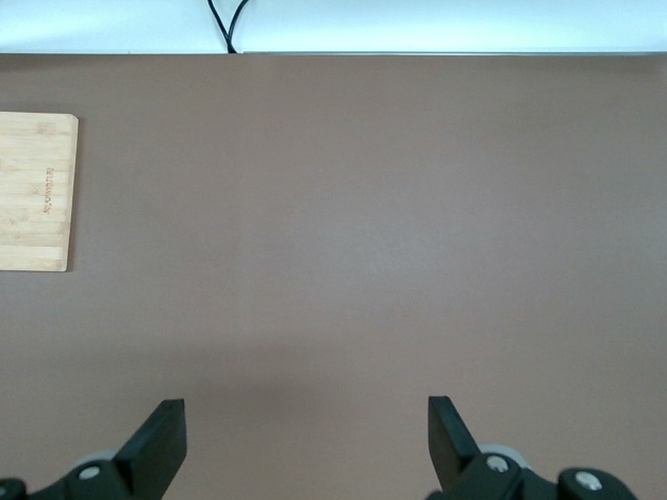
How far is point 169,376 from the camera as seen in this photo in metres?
0.605

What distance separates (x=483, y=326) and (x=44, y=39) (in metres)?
0.805

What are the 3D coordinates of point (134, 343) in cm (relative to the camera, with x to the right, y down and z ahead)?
(-29.6, 13.9, 60.9)

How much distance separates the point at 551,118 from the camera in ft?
2.111

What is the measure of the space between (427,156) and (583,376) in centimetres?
40.6

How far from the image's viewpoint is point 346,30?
63.9cm

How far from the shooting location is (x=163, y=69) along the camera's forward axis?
2.119ft

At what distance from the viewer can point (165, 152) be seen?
2.080 ft

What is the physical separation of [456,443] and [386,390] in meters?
0.516

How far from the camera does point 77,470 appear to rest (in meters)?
0.102

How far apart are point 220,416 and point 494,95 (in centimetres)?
64.5

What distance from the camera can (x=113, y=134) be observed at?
63.6 centimetres

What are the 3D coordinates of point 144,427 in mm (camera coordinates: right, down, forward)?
(-59, 55, 126)

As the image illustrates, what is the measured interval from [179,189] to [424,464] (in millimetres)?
550

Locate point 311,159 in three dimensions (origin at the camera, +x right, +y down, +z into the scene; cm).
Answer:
(-3.4, -14.0, 63.5)

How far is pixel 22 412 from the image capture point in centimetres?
59.8

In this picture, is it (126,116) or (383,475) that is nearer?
(383,475)

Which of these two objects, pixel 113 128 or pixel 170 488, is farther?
pixel 113 128

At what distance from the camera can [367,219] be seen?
627 millimetres

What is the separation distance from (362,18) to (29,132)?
53.6 cm
